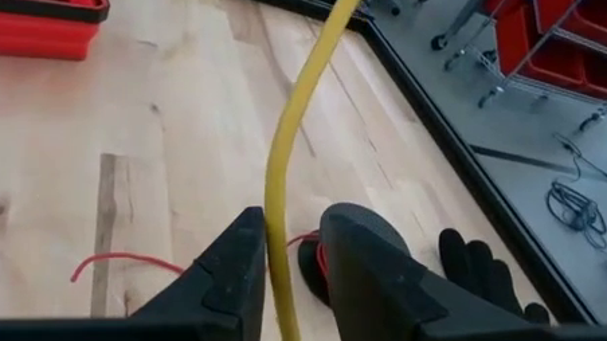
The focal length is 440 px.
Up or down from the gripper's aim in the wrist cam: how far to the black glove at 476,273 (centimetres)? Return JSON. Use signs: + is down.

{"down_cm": 14.4}

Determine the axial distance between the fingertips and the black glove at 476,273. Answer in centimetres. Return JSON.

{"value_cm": 18.0}

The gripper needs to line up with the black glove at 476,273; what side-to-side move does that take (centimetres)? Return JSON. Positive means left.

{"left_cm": -15.5}

